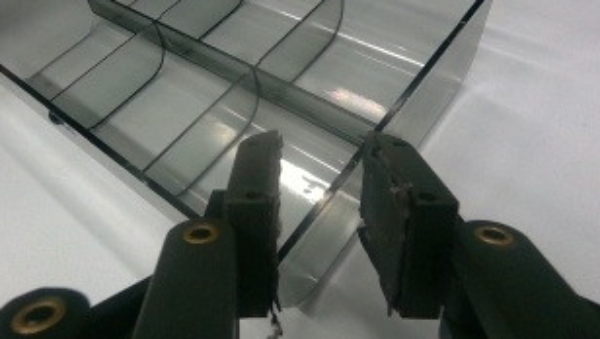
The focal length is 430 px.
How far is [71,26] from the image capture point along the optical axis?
0.693 ft

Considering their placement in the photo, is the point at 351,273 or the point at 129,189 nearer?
the point at 351,273

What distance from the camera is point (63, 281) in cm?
14.6

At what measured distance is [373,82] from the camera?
0.179 m

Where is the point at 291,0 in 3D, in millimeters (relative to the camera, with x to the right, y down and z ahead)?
(-4, -84, 208)

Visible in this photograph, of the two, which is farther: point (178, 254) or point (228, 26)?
point (228, 26)

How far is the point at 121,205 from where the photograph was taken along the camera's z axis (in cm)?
16.1

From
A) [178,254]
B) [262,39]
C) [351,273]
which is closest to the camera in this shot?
[178,254]

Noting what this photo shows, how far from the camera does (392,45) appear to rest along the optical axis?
18.7 centimetres

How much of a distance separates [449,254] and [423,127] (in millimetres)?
89

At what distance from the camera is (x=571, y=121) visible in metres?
0.161

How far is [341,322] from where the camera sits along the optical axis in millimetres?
130

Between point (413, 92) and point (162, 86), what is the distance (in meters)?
0.130

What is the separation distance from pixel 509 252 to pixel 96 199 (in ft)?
0.487

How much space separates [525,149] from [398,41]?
6.8cm

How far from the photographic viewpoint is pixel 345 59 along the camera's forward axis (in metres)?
0.188

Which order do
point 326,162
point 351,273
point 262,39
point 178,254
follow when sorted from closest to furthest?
point 178,254
point 351,273
point 326,162
point 262,39

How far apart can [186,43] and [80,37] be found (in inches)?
3.29

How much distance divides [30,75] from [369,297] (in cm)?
19.6

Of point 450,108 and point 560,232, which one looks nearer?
point 560,232

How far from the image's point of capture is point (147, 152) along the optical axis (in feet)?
0.564

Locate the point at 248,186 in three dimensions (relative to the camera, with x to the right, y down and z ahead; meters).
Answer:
(-0.010, 0.003, 0.079)

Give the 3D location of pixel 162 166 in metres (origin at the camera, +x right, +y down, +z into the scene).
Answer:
(-0.055, -0.001, 0.166)
